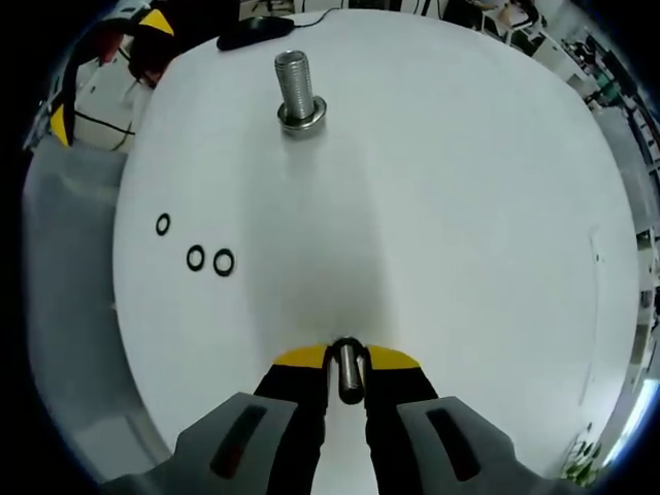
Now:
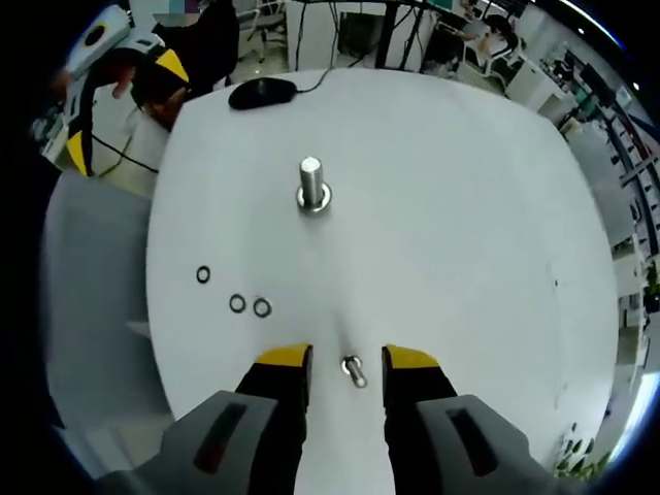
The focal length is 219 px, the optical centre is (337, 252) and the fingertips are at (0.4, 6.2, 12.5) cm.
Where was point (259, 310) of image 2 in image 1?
[220, 266]
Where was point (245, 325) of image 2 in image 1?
[206, 288]
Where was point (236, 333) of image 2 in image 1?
[195, 299]
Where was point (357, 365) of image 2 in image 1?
[350, 354]
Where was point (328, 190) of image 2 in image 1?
[322, 104]
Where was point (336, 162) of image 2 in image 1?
[334, 93]
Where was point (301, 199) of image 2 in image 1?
[285, 115]
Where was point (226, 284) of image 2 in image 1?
[187, 233]
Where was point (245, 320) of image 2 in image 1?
[206, 280]
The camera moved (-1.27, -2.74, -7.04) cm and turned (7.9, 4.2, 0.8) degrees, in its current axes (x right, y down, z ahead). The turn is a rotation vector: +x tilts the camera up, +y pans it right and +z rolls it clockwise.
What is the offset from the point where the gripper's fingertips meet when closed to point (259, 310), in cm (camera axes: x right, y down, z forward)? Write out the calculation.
In image 1: (220, 266)
Lens distortion: small
With the camera's turn undone = (220, 266) rotated by (-7.9, -4.2, -0.8) degrees = (196, 300)
Disparity in x = 196 − 259 = -63 px
Pixels from centre = 196 − 337 = -141 px
Depth = (focal length × move right − pixels from centre × move ahead) ÷ disparity = (219 × (-1.27) − (-141) × (-7.04)) ÷ (-63) = (-278.13 − 992.64) ÷ (-63) = -1270.77 ÷ (-63) = 20.2 cm
Right of the camera ≈ -7.7 cm
Down from the camera ≈ 5.8 cm
Offset = (right, down, depth) − fingertips = (-7.7, 5.8, 20.2) − (0.4, 6.2, 12.5) = (-8.1, -0.4, 7.7) cm
Between the fingers? no
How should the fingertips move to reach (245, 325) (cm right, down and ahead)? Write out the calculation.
In image 1: (206, 288)
Lens distortion: too large to triangulate
Estimated depth ≈ 19.3 cm
Right of the camera ≈ -8.9 cm
Down from the camera ≈ 7.1 cm
Offset = (right, down, depth) − fingertips = (-8.9, 7.1, 19.3) − (0.4, 6.2, 12.5) = (-9.3, 0.9, 6.8) cm
Between the fingers? no
